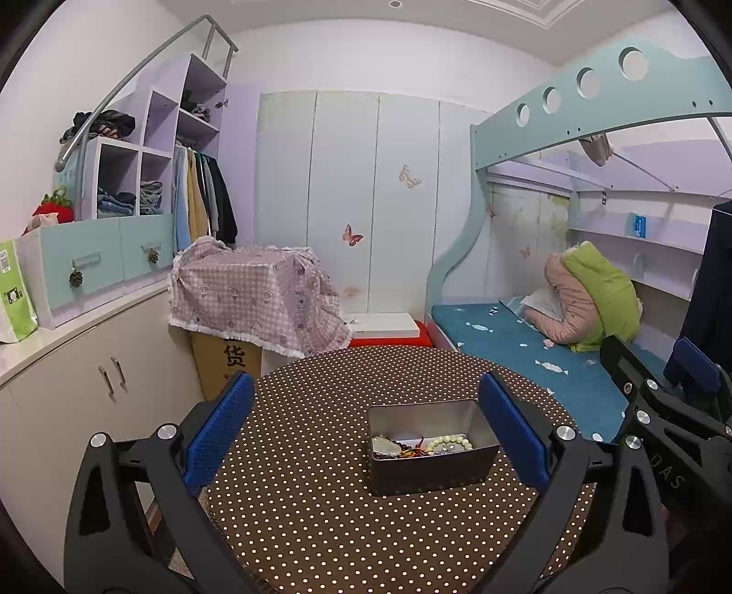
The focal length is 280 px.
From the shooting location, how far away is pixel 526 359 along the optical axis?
1.085 m

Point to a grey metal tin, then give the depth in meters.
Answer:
[430, 465], 0.240 meters

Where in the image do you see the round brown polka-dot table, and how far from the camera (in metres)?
(320,516), 0.222 metres

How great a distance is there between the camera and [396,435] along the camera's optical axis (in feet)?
1.115

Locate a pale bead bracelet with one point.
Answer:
[451, 442]

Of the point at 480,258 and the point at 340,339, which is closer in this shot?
the point at 340,339

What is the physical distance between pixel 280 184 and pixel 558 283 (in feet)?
5.591

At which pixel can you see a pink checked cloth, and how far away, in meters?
(256,297), 1.004 meters

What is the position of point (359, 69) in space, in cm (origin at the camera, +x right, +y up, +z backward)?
(-4.0, 145.0, -138.6)

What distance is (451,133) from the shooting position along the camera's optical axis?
59.88 inches

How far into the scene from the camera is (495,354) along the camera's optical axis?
115.3 centimetres

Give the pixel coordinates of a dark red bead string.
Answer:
(406, 449)

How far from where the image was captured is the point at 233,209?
1.490 meters

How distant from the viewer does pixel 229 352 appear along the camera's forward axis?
1.073 metres

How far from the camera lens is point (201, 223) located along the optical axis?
1.144 m

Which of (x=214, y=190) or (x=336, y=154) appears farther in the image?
(x=336, y=154)

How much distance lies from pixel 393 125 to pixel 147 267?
1.535 metres

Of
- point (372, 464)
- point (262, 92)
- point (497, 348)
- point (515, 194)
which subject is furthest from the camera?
point (515, 194)

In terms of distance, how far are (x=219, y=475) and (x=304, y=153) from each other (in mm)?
1663

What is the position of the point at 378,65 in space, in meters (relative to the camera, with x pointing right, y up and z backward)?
(0.079, 1.493, -1.383)

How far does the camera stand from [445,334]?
1431mm

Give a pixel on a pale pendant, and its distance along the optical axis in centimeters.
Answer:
(384,444), 32.1 centimeters

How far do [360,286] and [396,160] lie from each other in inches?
32.18
